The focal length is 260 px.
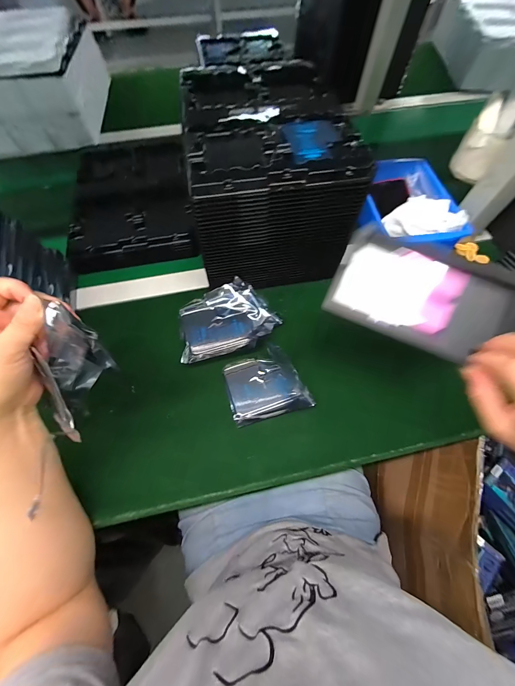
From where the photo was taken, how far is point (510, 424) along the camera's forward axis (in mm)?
214

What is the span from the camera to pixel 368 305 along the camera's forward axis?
0.27 m

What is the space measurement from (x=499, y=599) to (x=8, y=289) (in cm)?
88.0

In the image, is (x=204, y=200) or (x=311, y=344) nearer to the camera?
(x=204, y=200)

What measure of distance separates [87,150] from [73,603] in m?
0.71

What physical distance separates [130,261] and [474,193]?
1.890 ft

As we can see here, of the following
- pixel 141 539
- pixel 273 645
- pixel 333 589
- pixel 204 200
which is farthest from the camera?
pixel 141 539

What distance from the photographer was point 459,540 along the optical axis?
379 mm

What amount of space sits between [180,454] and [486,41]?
1.15 m

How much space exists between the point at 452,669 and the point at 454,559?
0.28 meters

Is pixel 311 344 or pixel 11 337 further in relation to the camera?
pixel 311 344

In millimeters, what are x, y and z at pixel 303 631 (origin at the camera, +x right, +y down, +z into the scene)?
(36, 226, 207)

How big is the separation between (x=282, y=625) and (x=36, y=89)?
87.1cm

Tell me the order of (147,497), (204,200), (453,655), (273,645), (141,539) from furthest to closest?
(141,539) → (147,497) → (204,200) → (273,645) → (453,655)

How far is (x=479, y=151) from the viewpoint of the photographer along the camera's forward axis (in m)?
0.39

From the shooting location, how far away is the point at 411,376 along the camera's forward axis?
1.225 ft

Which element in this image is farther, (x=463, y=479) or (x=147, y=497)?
(x=463, y=479)

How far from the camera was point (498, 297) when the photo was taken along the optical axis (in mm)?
255

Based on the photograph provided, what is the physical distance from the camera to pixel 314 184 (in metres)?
0.30

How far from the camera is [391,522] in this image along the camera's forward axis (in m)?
0.54

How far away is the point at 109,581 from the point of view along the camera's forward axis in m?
0.63

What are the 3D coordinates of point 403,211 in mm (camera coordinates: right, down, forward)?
(244, -220, 441)

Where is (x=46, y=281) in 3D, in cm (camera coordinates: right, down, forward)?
(-29.8, -8.6, 37.3)
